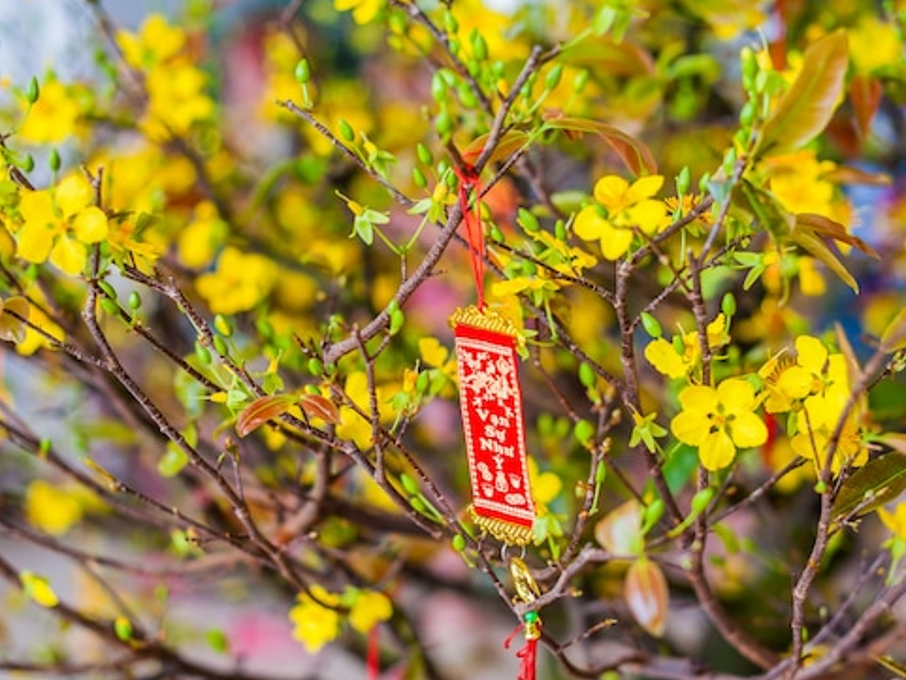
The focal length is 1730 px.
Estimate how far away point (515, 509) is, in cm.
66.0
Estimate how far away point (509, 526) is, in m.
0.664
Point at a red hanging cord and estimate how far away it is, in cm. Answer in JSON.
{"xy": [473, 225], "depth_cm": 67.4}
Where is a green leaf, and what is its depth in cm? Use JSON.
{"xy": [807, 98], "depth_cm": 57.6}
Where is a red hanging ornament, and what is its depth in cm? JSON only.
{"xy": [492, 396], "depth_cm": 65.6}
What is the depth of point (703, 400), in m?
0.624
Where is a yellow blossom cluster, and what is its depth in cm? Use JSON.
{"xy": [816, 404], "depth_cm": 63.4}
